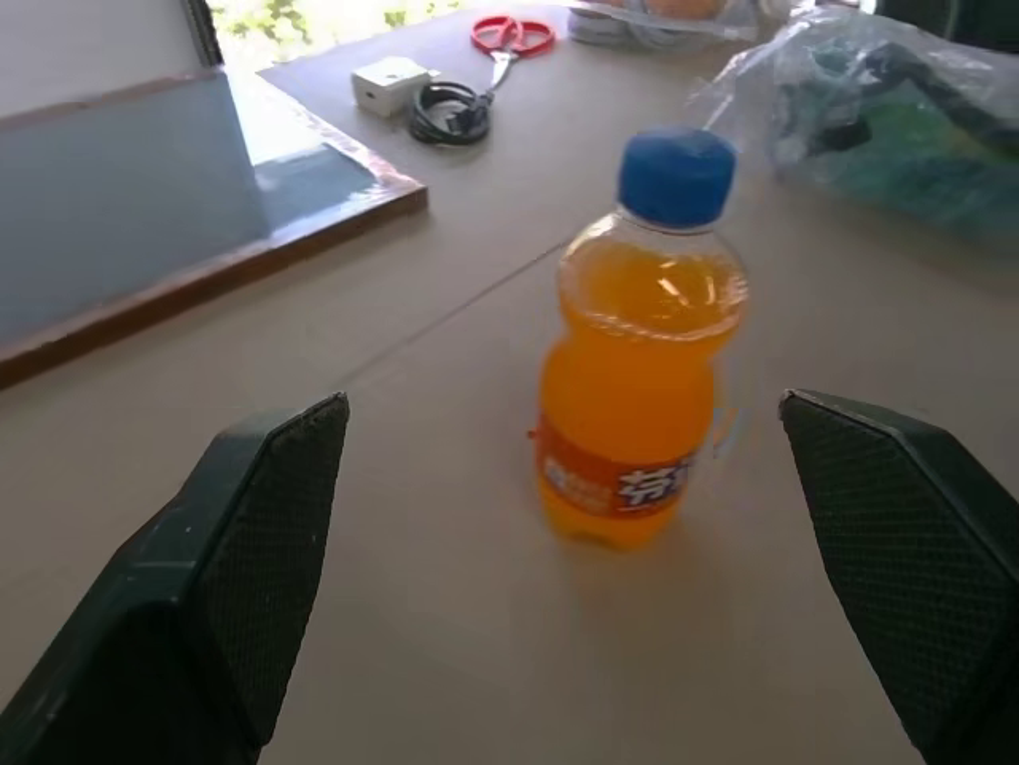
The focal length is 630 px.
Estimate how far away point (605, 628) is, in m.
0.209
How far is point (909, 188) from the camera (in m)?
0.401
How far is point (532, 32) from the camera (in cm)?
60.9
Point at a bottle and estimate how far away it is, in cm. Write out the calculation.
Pixel: (653, 287)
Edges: (563, 313), (715, 354)
Size in the image = √((715 − 563)² + (354 − 313)²) = 157 px
Physical size ≈ 4.5 cm
Distance = focal length × physical size ÷ size in the image = 630 × 4.5 ÷ 157 = 18.1 cm
